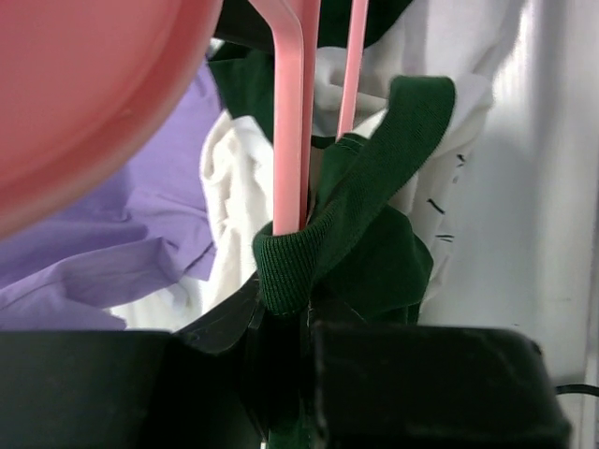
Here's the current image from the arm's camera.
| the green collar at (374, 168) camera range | 5.2 in |
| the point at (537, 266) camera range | 9.0 in |
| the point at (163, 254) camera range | 18.6 in |
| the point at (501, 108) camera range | 8.5 in |
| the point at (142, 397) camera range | 1.3 in |
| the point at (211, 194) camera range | 12.7 in |
